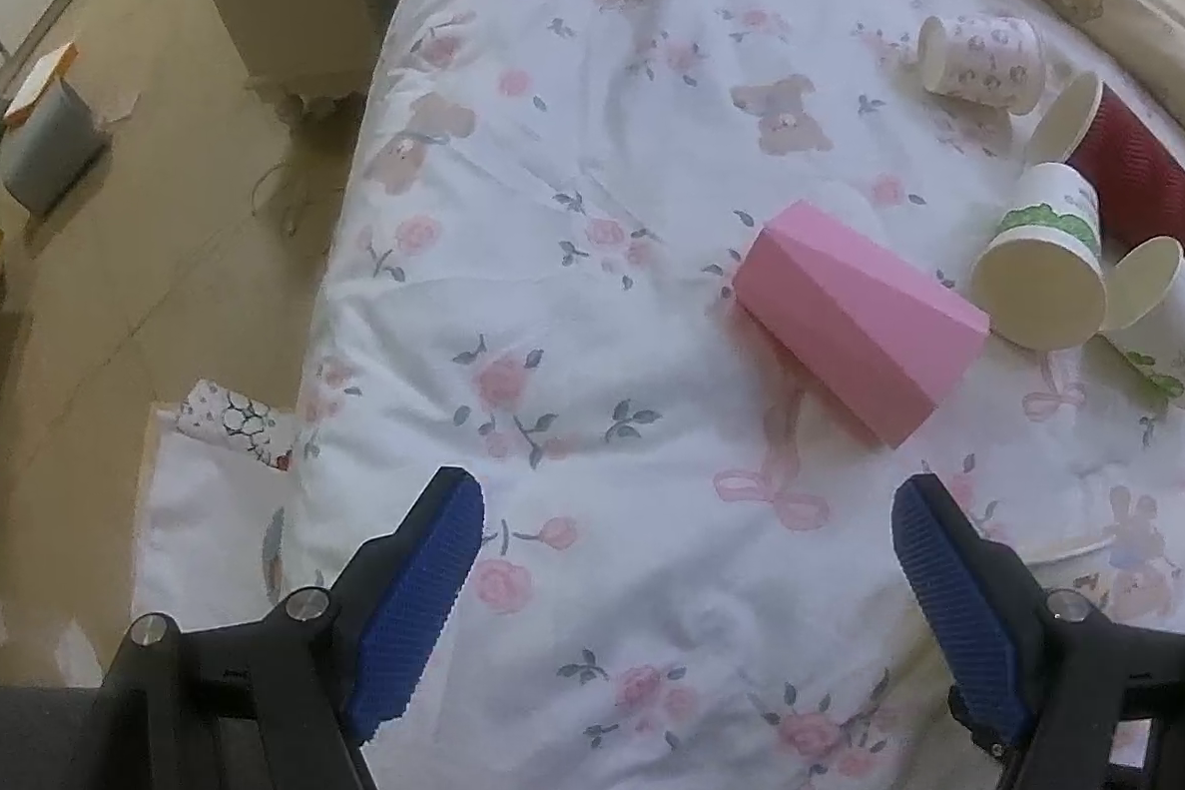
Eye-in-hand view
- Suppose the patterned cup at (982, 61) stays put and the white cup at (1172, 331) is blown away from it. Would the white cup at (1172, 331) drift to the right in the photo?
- yes
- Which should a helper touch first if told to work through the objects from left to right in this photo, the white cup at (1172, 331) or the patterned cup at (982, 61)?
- the patterned cup
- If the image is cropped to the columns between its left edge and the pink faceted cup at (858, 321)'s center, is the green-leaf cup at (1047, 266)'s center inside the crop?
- no
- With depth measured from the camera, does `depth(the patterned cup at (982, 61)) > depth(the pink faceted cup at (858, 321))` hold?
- yes
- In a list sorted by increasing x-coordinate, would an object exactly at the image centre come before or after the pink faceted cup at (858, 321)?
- before
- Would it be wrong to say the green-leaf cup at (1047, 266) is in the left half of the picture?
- yes
